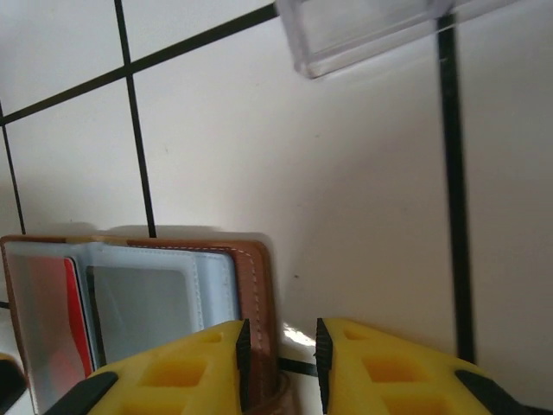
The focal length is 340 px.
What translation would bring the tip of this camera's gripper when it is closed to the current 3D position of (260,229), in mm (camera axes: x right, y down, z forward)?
(-7, -29, 8)

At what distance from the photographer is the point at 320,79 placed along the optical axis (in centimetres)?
8.5

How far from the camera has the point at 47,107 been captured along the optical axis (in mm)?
149

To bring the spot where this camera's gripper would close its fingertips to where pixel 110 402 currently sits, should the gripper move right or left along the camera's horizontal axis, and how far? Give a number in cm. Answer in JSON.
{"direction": "left", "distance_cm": 3.0}

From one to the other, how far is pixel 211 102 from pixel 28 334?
15.0 cm

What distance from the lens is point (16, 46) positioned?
153 mm

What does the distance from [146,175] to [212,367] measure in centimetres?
7.9

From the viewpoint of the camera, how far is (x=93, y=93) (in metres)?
0.131

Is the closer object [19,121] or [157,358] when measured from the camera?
[157,358]

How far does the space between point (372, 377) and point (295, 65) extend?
7.6 centimetres

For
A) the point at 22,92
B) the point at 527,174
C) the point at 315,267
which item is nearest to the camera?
the point at 527,174

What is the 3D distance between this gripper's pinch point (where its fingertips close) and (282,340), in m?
0.011

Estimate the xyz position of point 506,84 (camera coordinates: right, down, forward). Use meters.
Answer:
(0.045, -0.025, 0.067)

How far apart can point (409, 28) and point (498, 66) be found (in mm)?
20

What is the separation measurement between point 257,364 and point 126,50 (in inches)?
4.47

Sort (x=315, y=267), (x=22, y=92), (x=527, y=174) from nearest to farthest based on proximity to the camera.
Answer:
1. (x=527, y=174)
2. (x=315, y=267)
3. (x=22, y=92)

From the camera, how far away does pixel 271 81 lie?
0.302 ft

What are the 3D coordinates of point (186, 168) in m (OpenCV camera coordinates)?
(-0.030, -0.014, 0.112)

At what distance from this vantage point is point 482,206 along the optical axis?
0.235 ft

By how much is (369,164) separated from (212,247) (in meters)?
0.053

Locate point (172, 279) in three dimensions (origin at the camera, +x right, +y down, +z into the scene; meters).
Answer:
(-0.034, 0.022, 0.111)

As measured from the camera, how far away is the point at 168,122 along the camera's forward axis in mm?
113

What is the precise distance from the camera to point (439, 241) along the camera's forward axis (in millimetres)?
77

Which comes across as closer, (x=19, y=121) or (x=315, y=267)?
(x=315, y=267)

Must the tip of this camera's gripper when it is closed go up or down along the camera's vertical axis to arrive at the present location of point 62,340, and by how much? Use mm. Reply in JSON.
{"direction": "down", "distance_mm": 22}

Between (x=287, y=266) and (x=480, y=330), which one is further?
(x=287, y=266)

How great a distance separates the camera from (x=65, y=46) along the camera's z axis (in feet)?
0.445
